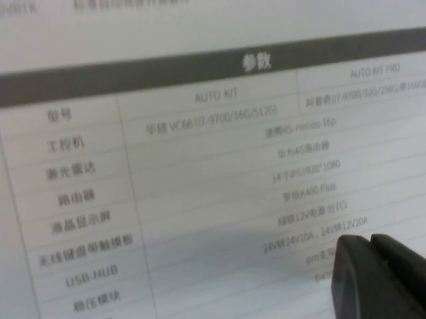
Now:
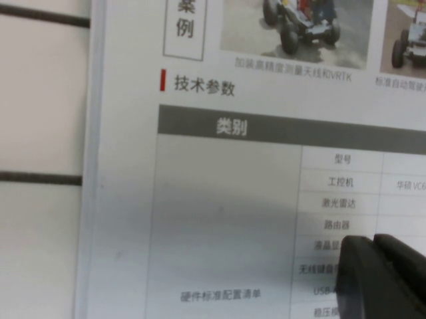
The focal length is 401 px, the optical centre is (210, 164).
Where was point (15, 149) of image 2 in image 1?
out of view
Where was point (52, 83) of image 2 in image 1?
out of view
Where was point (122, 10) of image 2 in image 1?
out of view
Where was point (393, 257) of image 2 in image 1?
on the gripper
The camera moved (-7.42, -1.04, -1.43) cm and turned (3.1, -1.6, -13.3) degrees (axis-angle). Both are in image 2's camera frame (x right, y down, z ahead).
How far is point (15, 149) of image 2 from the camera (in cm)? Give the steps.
Match in image 1: out of view, so can't triangulate
Estimated depth ≈ 10.3 cm
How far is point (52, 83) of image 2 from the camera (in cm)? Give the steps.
Match in image 1: out of view, so can't triangulate
Estimated depth ≈ 10.6 cm
